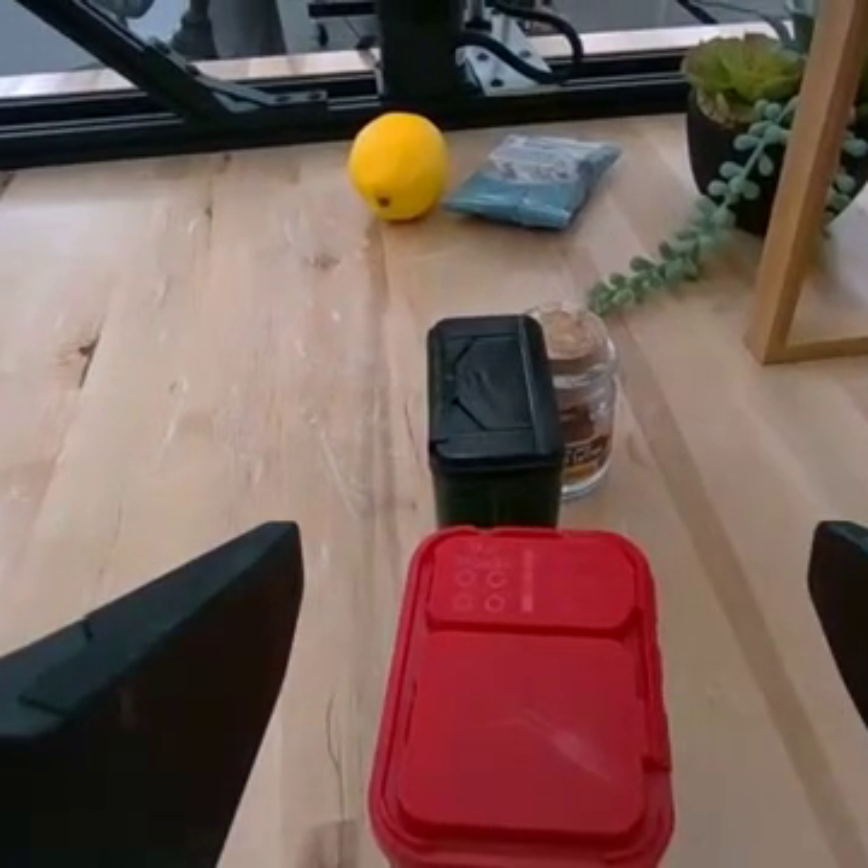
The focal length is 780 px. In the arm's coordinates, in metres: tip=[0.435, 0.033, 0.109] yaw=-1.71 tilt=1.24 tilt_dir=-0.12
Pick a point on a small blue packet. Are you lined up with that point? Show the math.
Small blue packet: at (534, 179)
Going straight down, the gripper lands at: (562, 694)
Gap right in the picture ~ 0.008 m, ignoring height (the point only appears left of the landing spot because of the viewpoint)
Gap up in the picture ~ 0.329 m
Picture right, in the arm's axes = (cos(yaw), sin(yaw)) = (cos(-1.71), sin(-1.71)) = (-0.139, -0.990)
Picture up, in the arm's axes = (-sin(yaw), cos(yaw)) = (0.990, -0.139)
Move = gap right * picture right + gap up * picture up = 0.008 * (-0.139, -0.990) + 0.329 * (0.990, -0.139) = (0.325, -0.054) m
Goal = tip + move = (0.435, 0.033) + (0.325, -0.054) = (0.760, -0.021) m
Length of the move = sqrt(0.325**2 + (-0.054)**2) = 0.329 m
Lined up (within 0.02 m)? 0.329 >= 0.02, so no
